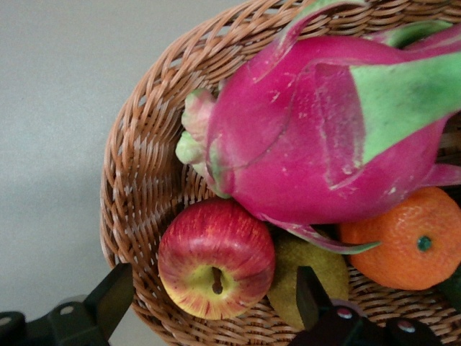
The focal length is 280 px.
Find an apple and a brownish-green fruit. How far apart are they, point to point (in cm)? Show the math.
Apple: pixel (217, 251), depth ~ 14.8 cm
Brownish-green fruit: pixel (295, 252), depth ~ 17.8 cm
Offset in the image plane ~ 4.9 cm
Depth offset = 17.8 - 14.8 = 3.0 cm
Straight-line distance = sqrt(offset in the image plane**2 + depth offset**2) = sqrt(4.9**2 + 3.0**2) = 5.7 cm
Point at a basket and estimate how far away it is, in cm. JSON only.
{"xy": [148, 187], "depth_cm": 17.7}
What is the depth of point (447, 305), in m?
0.20
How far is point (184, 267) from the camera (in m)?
0.15
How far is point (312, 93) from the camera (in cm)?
11.1
